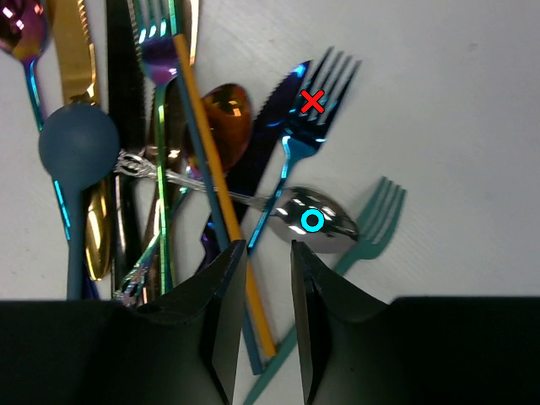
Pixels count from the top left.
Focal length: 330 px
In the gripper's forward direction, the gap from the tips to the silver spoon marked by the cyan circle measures 2.9cm.
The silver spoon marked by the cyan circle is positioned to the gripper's right.
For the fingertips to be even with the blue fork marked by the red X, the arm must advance 7.8cm.
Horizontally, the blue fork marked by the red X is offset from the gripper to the right.
